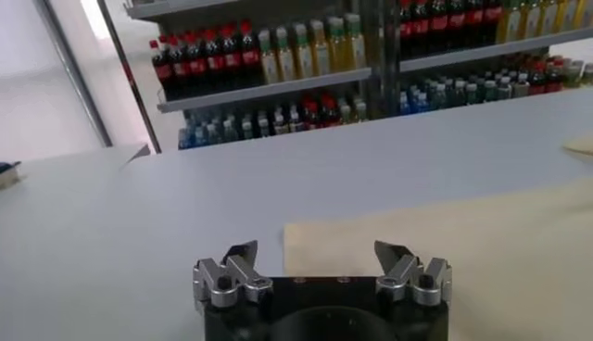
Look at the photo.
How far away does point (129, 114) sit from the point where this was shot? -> I'd say 197.9 centimetres.
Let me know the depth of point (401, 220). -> Looks like 28.6 centimetres.
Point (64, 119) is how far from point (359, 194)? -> Approximately 220.1 centimetres.
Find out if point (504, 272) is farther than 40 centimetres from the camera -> no
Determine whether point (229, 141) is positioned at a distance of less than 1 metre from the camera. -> no
